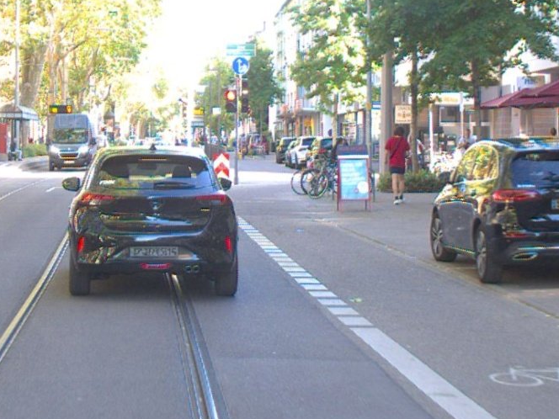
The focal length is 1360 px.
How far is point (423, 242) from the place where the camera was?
67.9ft

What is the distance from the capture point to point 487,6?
3043 centimetres

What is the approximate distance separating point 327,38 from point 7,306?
1954 inches

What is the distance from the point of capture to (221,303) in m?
13.0

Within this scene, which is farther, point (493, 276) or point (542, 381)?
point (493, 276)

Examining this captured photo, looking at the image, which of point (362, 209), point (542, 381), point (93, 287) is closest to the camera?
point (542, 381)

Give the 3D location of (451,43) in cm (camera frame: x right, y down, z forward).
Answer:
(373, -344, 2966)

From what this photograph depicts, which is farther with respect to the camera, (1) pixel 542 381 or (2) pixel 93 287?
(2) pixel 93 287

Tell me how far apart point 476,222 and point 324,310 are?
3735mm

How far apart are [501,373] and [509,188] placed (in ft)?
19.3

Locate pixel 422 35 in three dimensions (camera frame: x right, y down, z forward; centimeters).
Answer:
(334, -387, 3190)

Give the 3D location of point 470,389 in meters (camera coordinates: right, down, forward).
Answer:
(1.20, 1.09, 8.77)

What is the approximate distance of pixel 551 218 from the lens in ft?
49.1

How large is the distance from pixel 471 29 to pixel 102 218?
59.4ft

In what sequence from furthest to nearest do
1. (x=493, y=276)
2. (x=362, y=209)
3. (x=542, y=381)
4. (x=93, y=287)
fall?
(x=362, y=209), (x=493, y=276), (x=93, y=287), (x=542, y=381)

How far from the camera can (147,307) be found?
12533 millimetres

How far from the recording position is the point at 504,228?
14.9 meters

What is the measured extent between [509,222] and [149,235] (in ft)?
14.1

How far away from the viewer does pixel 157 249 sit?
1277 cm

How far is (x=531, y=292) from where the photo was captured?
14.6 m

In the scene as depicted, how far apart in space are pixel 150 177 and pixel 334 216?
14910 millimetres

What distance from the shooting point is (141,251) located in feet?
41.6
